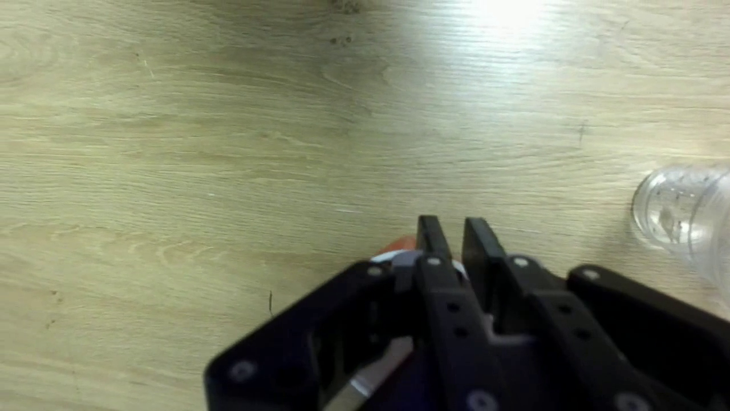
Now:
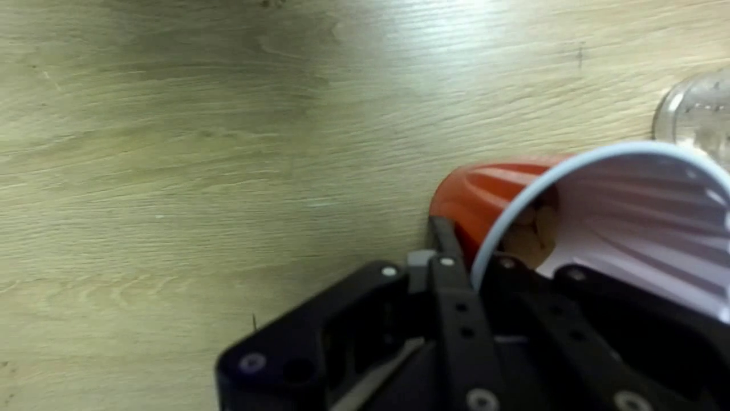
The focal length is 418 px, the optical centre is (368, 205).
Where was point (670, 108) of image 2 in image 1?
[649, 187]
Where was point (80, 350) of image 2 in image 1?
[119, 293]
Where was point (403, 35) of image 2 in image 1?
[440, 86]
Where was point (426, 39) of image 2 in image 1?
[457, 94]
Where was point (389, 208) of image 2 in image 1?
[401, 224]
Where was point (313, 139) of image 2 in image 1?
[349, 156]
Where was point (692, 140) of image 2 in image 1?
[658, 217]
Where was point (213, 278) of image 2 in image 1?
[243, 254]
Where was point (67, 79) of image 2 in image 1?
[160, 70]
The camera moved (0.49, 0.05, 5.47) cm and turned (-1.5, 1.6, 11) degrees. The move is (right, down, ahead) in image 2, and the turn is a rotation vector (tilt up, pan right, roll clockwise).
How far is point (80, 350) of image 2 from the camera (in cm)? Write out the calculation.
Match in image 1: (119, 293)
Lens distortion: small
Without the rotation = (119, 293) rotated by (1.5, -1.6, -11) degrees = (125, 330)
Parallax in x = 125 - 80 = 45 px
Pixels from centre = 125 - 368 = -243 px
Depth = (focal length * move right - pixels from centre * move ahead) / parallax = (418 * 0.49 - (-243) * 5.47) / 45 = (204.82 - (-1329.21)) / 45 = 1534.03 / 45 = 34.1 cm
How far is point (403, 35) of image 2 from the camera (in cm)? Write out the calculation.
Match in image 1: (440, 86)
Lens distortion: small
Without the rotation = (440, 86) rotated by (1.5, -1.6, -11) degrees = (404, 64)
Parallax in y = 64 - 35 = 29 px
Pixels from centre = 64 - 205 = -141 px
Depth = (focal length * move down - pixels from centre * move ahead) / parallax = (418 * 0.05 - (-141) * 5.47) / 29 = (20.9 - (-771.27)) / 29 = 792.17 / 29 = 27.3 cm
